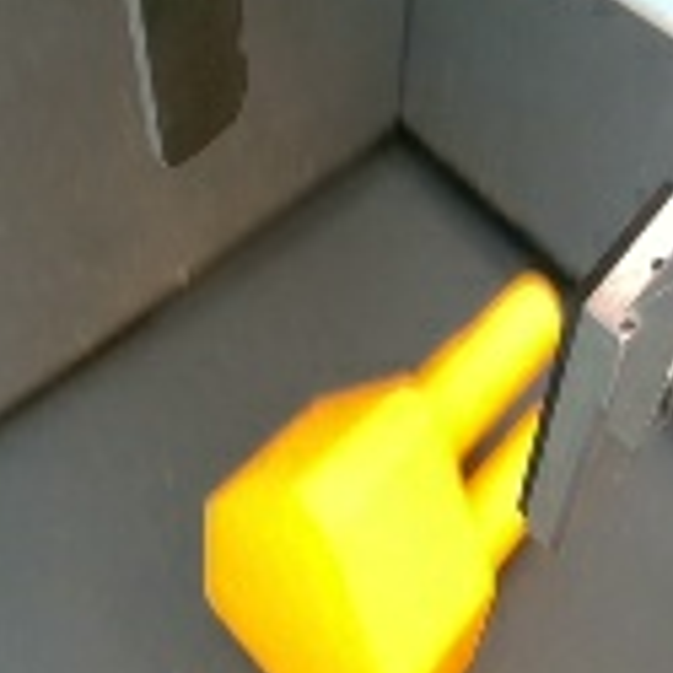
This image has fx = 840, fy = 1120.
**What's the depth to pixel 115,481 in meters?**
Approx. 0.255 metres

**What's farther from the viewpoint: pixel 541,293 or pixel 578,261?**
Pixel 578,261

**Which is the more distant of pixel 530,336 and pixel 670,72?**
Pixel 670,72

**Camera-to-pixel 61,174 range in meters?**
Approx. 0.268 metres

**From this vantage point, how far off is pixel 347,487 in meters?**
Approx. 0.184 metres

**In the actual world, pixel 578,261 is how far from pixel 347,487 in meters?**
Approx. 0.149 metres

